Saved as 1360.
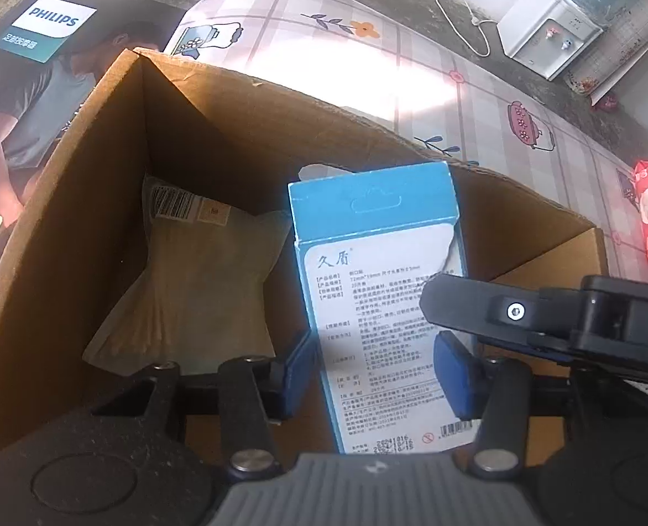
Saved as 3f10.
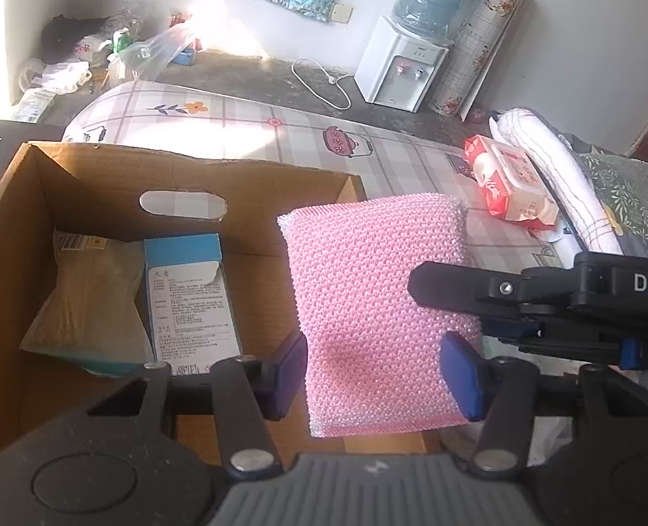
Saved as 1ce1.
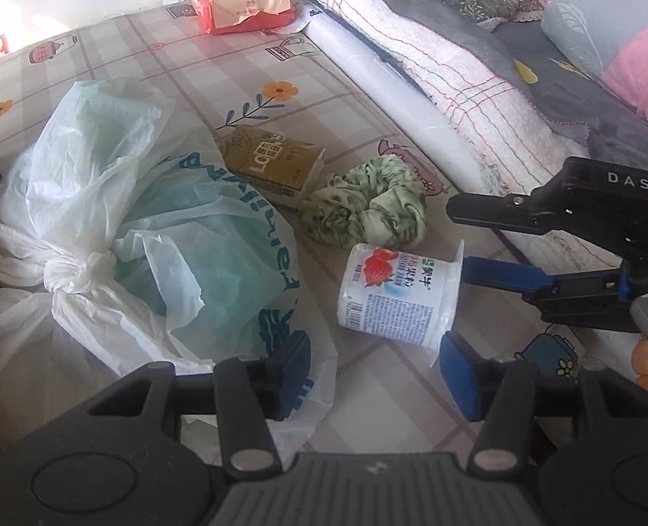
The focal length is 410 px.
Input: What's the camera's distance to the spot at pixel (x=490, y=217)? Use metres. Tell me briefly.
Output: The spot at pixel (x=490, y=217) sits about 0.188 m away.
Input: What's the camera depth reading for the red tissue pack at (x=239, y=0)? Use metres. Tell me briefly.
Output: About 0.419 m from the camera.
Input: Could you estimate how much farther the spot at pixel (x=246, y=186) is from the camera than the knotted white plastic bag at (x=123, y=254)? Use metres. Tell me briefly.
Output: It's 0.047 m farther away.
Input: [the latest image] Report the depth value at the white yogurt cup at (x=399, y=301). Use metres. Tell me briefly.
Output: 0.211 m or so.
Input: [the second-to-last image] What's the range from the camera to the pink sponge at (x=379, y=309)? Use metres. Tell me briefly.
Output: Estimated at 0.165 m.
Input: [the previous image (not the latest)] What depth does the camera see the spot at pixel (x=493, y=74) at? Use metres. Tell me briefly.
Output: It's 1.874 m away.
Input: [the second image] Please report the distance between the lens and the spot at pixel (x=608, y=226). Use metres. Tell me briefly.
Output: The spot at pixel (x=608, y=226) sits about 0.513 m away.
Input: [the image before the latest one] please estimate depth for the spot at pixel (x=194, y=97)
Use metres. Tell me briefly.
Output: I'd estimate 0.557 m.
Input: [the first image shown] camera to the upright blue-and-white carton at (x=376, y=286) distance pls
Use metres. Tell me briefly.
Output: I'd say 0.145 m.
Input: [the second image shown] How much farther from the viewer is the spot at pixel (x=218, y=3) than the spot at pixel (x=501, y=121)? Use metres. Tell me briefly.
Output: Roughly 0.770 m farther from the camera.
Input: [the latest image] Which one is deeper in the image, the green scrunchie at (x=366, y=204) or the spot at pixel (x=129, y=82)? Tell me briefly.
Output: The green scrunchie at (x=366, y=204) is the more distant one.
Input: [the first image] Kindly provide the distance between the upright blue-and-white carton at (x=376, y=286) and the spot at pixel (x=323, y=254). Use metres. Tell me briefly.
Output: Looks like 0.022 m.
